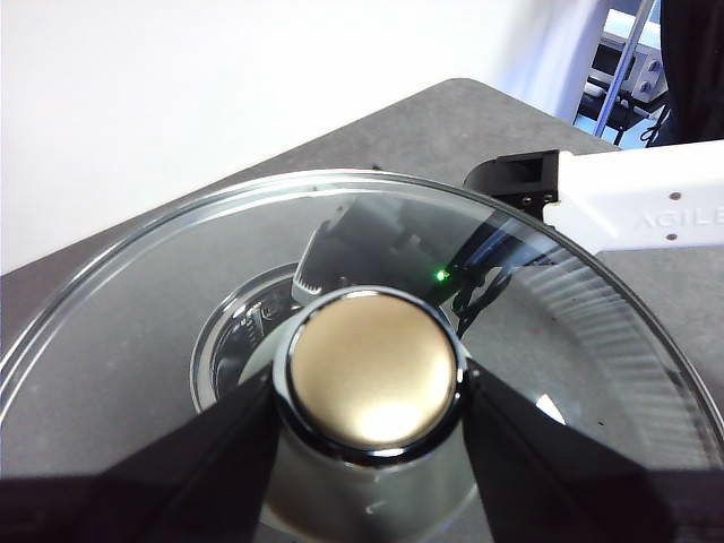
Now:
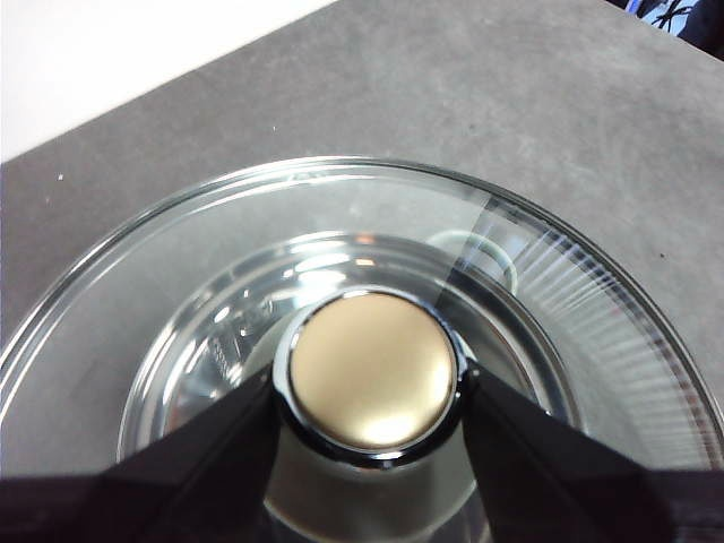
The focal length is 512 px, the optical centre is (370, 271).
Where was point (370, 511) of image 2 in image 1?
moved
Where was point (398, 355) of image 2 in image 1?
moved
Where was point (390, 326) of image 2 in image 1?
moved
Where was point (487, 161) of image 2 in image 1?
hidden
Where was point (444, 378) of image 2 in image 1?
moved
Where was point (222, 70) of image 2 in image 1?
[267, 169]
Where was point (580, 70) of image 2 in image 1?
hidden
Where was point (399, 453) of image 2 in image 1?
moved
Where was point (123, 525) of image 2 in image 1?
on the gripper
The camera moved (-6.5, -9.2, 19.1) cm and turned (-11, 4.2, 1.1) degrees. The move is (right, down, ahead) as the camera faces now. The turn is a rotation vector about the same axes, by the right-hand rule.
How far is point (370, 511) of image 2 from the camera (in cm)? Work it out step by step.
Same point in image 1: it moved, so can't triangulate
Depth ≈ 12.0 cm
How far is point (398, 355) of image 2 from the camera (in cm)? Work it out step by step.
Same point in image 1: it moved, so can't triangulate
Depth ≈ 11.4 cm
